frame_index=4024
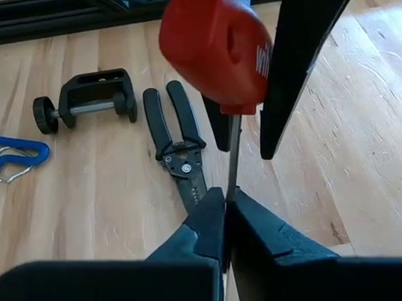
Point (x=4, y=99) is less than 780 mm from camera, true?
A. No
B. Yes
B

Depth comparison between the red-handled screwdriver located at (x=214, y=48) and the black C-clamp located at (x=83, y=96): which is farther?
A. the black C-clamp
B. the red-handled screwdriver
A

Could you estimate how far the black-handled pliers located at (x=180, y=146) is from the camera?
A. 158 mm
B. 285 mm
B

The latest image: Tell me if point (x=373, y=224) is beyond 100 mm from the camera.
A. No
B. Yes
B

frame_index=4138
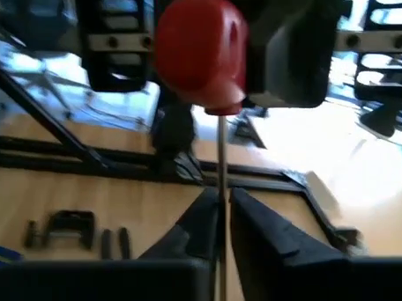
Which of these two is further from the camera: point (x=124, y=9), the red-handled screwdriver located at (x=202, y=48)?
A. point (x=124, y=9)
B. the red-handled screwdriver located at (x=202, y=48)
A

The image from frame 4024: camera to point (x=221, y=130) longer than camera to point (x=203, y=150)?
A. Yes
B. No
B

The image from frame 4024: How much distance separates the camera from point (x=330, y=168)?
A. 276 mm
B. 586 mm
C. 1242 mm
A

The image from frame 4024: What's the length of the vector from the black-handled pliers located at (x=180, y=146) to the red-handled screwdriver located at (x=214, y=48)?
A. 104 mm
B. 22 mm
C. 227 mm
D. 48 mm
C

